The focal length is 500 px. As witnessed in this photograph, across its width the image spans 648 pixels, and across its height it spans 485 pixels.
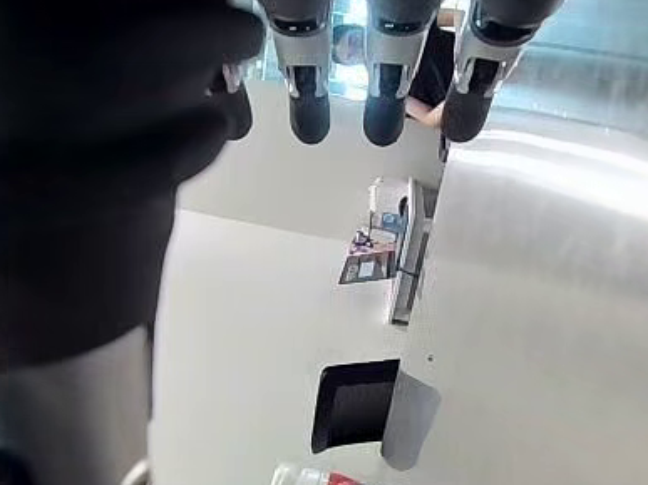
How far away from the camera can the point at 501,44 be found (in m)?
0.133

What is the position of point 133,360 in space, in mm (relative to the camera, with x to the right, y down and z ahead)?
(-26, 16, 70)

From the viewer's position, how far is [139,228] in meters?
0.062

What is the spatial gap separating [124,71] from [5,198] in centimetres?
1.8

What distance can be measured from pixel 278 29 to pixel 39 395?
103mm

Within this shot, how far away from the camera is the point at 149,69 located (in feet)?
0.174

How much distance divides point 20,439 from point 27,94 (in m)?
0.045

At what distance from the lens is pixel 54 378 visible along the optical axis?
0.208 feet

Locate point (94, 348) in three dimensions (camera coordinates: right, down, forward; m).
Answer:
(-0.029, 0.013, 0.064)

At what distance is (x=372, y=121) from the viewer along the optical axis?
18.5 centimetres

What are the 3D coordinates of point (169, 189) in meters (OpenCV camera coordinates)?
(-0.019, -0.007, 0.063)

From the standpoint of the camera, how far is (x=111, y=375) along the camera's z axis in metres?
0.068

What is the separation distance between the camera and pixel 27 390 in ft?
0.206

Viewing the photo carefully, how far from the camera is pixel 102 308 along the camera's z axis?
0.207 feet

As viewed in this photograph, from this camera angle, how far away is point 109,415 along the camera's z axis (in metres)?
0.070

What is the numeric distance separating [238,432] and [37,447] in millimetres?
1342
